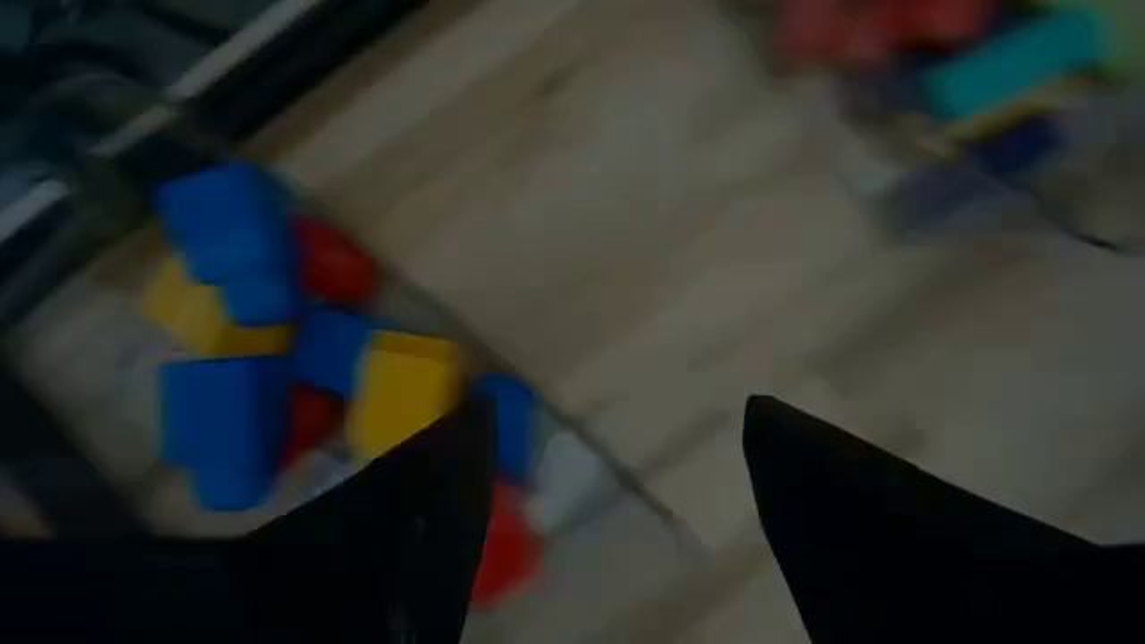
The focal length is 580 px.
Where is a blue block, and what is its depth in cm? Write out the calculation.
Position in the image: (335, 331)
Edge pixels: (318, 385), (341, 312)
Size in the image = sqrt((341 - 318)^2 + (385 - 312)^2) = 77 px
Actual size: about 3.2 cm
Depth = focal length * actual size / size in the image = 580 * 3.2 / 77 = 24.1 cm
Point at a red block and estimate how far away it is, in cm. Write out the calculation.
Position in the image: (340, 269)
Edge pixels: (302, 252), (377, 280)
Size in the image = sqrt((377 - 302)^2 + (280 - 252)^2) = 80 px
Actual size: about 3.3 cm
Depth = focal length * actual size / size in the image = 580 * 3.3 / 80 = 23.9 cm
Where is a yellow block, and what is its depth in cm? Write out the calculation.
Position in the image: (185, 306)
Edge pixels: (153, 284), (264, 353)
Size in the image = sqrt((264 - 153)^2 + (353 - 284)^2) = 131 px
Actual size: about 5.4 cm
Depth = focal length * actual size / size in the image = 580 * 5.4 / 131 = 23.9 cm
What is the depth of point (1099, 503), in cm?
29.3
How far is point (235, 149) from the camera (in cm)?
27.1
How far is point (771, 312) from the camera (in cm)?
28.3
